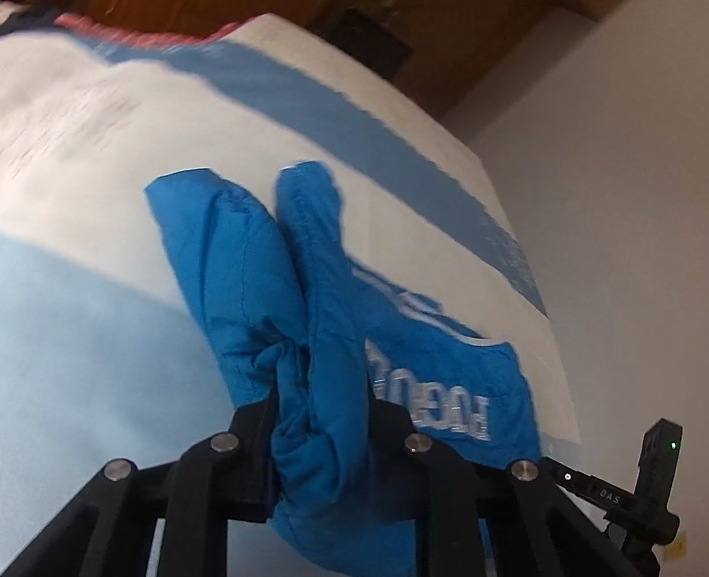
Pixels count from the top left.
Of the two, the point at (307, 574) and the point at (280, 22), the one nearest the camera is the point at (307, 574).
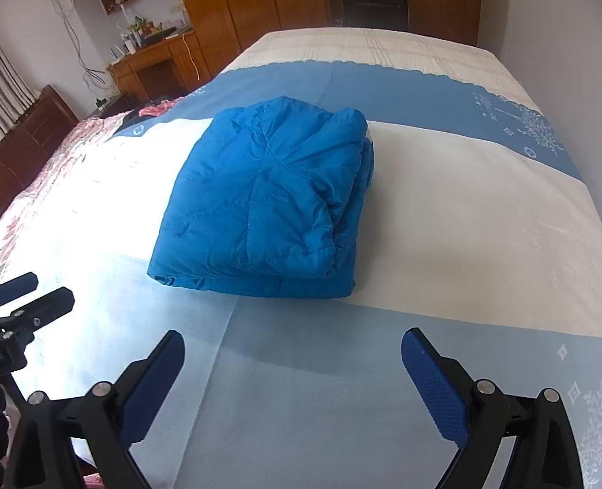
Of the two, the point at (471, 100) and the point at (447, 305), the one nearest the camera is the point at (447, 305).
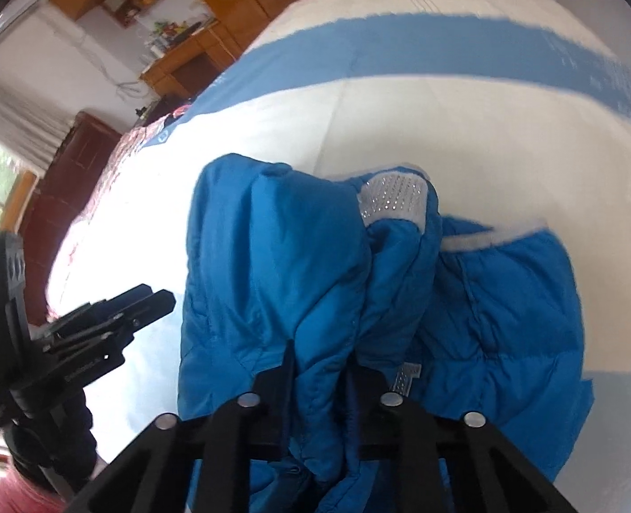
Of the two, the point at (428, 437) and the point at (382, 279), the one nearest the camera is the point at (428, 437).
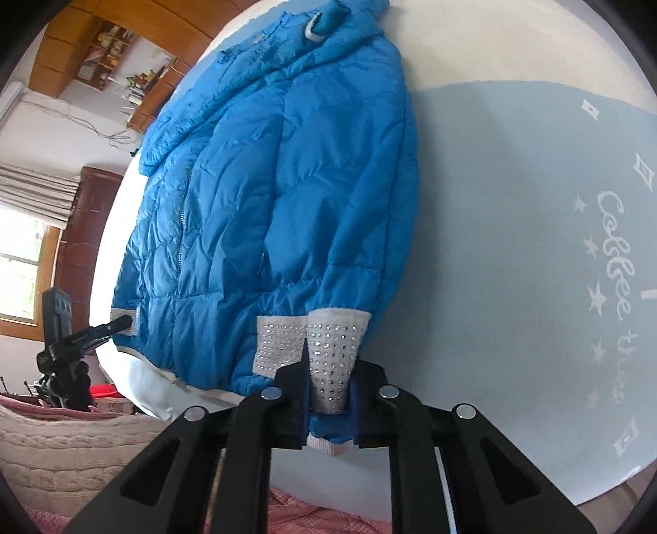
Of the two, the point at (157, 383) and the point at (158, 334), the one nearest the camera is the point at (158, 334).
